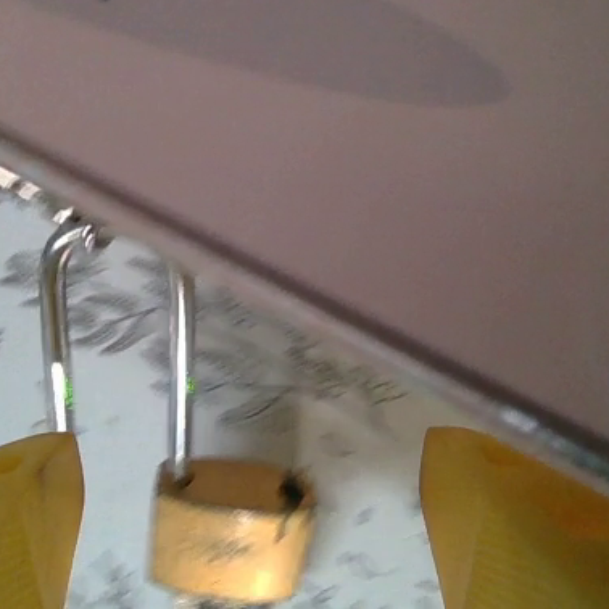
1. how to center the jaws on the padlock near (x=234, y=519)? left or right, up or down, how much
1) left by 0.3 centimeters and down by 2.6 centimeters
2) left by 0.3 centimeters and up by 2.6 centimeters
1) left by 0.3 centimeters and down by 2.6 centimeters
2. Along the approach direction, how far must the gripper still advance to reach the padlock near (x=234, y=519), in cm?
1.1 centimeters.
